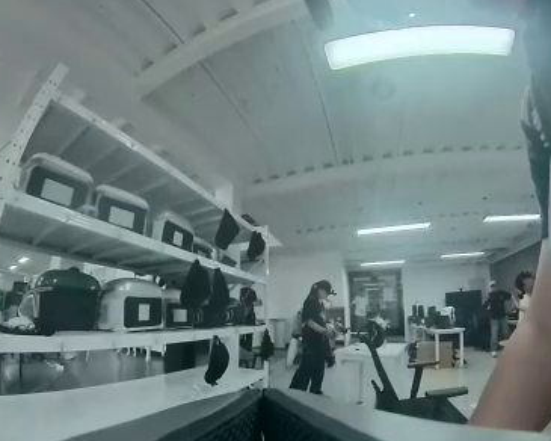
**Question:** Say the depth of the point at (144,123). Give it in m. Format: JSON
**Answer:** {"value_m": 1.79}

**Question:** State how much farther from the camera the point at (353,254) is than the point at (233,100). Give it in m. Format: JSON
**Answer:** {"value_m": 3.57}

**Question:** quick q: the point at (145,400) under 2 m from the cam? Format: JSON
**Answer:** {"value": true}

